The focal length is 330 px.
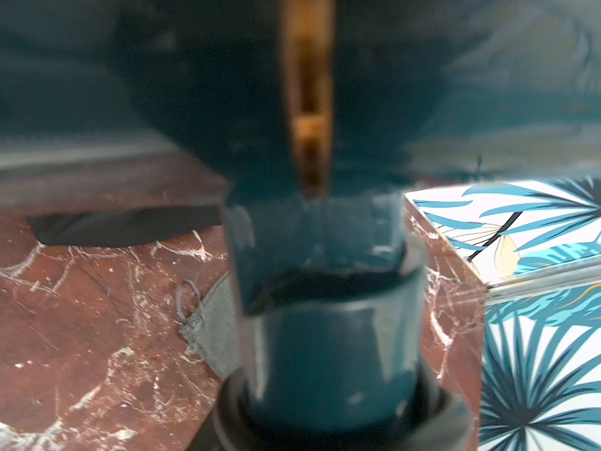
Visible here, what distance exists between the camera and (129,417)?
1.058ft

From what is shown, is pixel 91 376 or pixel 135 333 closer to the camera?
pixel 91 376

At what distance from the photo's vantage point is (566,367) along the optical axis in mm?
590

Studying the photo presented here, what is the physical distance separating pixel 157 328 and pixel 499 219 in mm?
657

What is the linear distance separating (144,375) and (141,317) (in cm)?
5.1

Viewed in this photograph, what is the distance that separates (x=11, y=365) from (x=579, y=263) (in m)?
0.88

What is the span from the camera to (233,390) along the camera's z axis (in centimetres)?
8.3

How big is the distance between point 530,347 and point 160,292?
69.9 centimetres

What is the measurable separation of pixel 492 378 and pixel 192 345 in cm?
62.9

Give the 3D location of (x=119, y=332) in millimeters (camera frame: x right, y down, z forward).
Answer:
(-173, 95, 336)

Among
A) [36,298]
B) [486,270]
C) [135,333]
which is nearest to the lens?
[36,298]

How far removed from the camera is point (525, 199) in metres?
0.62

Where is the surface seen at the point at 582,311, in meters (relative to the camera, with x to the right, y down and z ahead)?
(0.545, 0.153, 0.623)

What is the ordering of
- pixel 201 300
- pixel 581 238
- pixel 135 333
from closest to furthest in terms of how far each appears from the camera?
pixel 135 333 → pixel 201 300 → pixel 581 238

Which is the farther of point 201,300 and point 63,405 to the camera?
point 201,300

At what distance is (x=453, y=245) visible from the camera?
2.513 ft

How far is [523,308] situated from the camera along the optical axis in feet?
2.37

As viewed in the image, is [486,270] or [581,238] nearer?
[581,238]

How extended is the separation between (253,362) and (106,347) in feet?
1.05

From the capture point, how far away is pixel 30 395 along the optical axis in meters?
0.29

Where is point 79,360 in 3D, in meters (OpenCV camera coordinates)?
(-0.195, 0.110, 0.314)

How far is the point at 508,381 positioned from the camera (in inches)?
25.87

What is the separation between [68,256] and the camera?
33.1cm
